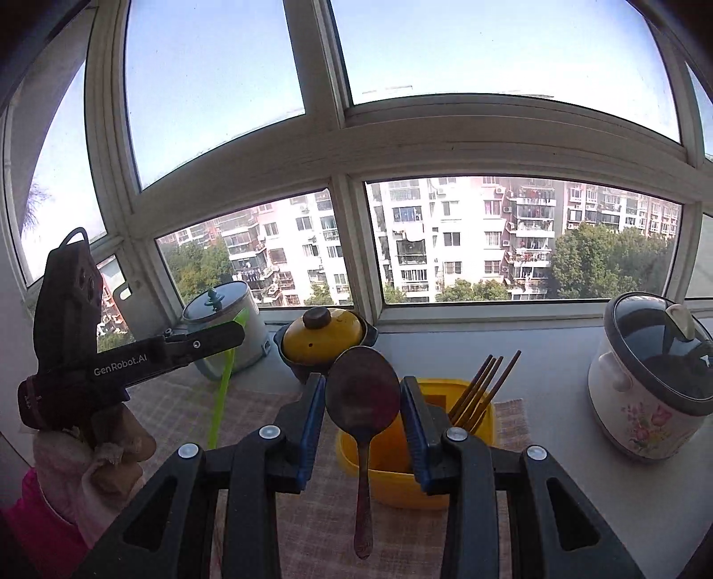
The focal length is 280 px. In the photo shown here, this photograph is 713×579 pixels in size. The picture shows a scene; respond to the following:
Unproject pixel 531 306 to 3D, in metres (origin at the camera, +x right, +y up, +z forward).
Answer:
(0.389, 0.008, 0.533)

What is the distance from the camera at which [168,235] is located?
0.662 m

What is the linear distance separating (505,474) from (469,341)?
48.7 cm

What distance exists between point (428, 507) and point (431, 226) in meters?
0.477

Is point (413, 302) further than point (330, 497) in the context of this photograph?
Yes

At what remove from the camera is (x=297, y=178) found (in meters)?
0.454

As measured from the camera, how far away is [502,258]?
51.2 cm

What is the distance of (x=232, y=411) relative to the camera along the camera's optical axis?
1.489ft

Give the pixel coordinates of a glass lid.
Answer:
[650, 384]

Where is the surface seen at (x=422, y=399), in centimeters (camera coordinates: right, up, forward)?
(2.4, -3.4, 10.0)

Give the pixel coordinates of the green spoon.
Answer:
[222,392]

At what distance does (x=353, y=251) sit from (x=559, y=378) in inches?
17.94

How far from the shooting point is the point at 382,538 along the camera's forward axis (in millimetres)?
241

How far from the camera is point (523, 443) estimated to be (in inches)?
11.82

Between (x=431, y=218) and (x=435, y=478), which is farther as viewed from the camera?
(x=431, y=218)

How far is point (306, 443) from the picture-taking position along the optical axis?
77 millimetres

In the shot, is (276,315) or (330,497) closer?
(330,497)

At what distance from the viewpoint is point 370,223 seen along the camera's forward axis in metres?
0.525

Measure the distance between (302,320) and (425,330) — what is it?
0.264 metres

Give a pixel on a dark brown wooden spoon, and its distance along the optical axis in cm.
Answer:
[361,396], 11.3 cm
